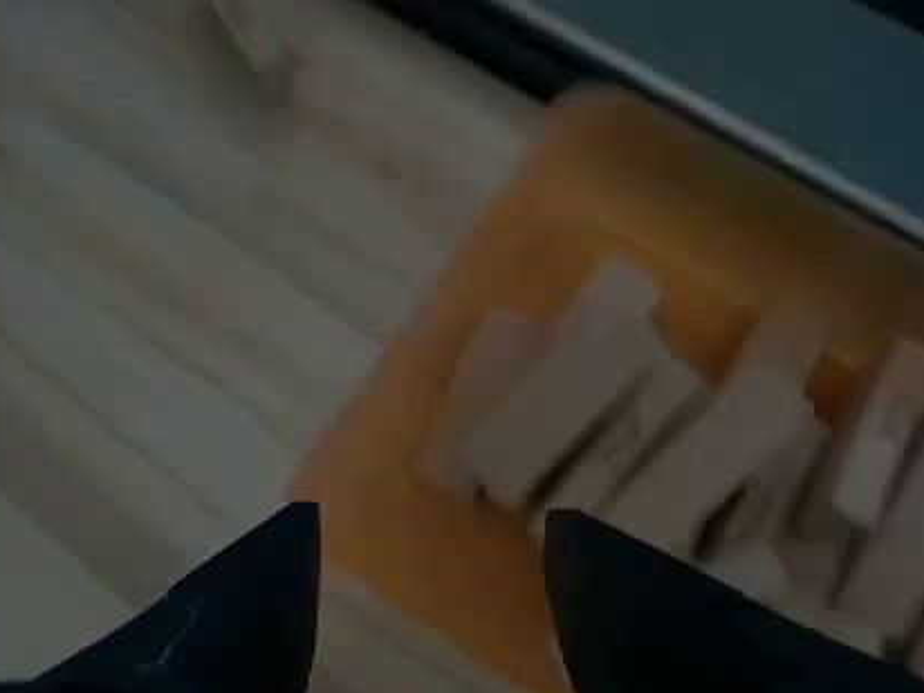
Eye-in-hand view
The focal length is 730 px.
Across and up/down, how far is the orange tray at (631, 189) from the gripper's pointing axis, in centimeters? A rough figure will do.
9 cm right and 4 cm up

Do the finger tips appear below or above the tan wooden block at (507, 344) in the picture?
Below

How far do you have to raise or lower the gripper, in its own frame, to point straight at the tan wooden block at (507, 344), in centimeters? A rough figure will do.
2 cm down

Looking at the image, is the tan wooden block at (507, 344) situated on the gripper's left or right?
Right

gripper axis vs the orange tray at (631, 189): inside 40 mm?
No

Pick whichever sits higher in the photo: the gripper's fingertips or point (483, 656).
The gripper's fingertips

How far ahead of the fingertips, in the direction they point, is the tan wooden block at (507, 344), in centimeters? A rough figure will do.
18 cm

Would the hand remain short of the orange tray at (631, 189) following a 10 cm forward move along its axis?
Yes

